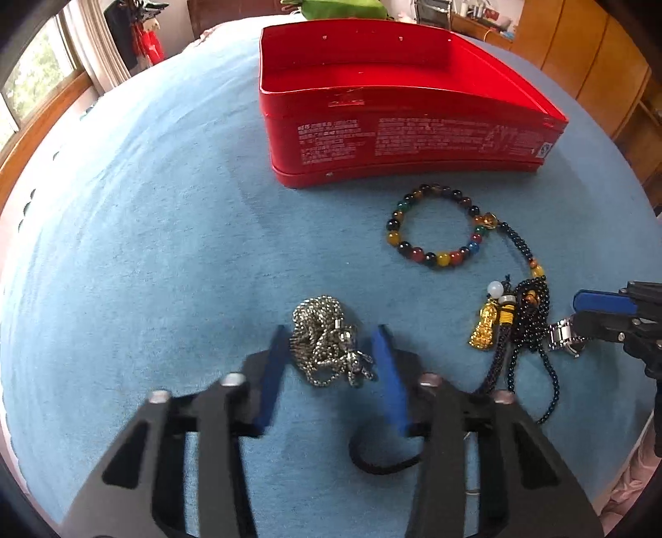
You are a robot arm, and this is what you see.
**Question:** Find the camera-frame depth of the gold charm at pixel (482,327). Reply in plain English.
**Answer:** That's 119 mm.

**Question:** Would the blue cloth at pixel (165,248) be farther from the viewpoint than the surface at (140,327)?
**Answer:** yes

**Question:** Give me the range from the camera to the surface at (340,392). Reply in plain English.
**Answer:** Roughly 110 mm from the viewpoint.

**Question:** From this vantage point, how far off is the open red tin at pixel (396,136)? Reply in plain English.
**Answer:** Depth: 129 mm.

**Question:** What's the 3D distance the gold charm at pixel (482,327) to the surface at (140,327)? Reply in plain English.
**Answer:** It's about 197 mm.

